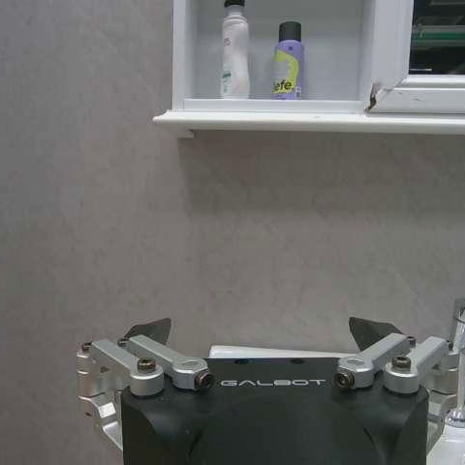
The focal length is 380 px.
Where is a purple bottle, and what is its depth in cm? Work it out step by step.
Position in the image: (290, 48)
Opposite edges: (274, 60), (303, 61)
Span in pixels = √((303 - 274)² + (61 - 60)²) = 29 px
True span ≈ 4.2 cm
Distance = focal length · true span / span in pixels = 380 · 4.2 / 29 = 55.0 cm
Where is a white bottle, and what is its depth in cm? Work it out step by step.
Position in the image: (235, 34)
Opposite edges: (223, 49), (247, 49)
Span in pixels = 247 - 223 = 24 px
True span ≈ 3.5 cm
Distance = focal length · true span / span in pixels = 380 · 3.5 / 24 = 55.4 cm
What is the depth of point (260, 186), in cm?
63.3
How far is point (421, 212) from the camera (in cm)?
61.0
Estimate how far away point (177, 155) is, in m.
0.641
